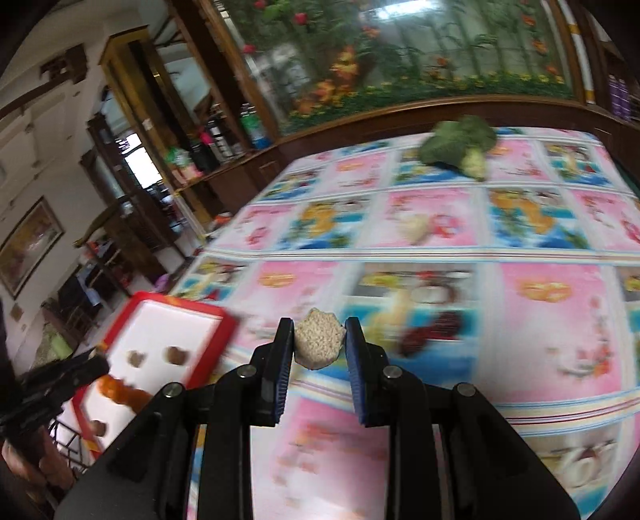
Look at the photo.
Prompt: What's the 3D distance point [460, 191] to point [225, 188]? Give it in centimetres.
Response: Just about 161.1 centimetres.

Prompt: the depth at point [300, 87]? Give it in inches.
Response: It's roughly 44.1 inches from the lens.

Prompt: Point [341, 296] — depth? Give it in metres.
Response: Approximately 0.237 metres.

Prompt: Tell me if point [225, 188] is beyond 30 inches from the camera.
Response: Yes

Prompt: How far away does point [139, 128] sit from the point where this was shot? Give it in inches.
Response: Maybe 60.9 inches.

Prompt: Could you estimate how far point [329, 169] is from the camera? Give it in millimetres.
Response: About 508 millimetres.

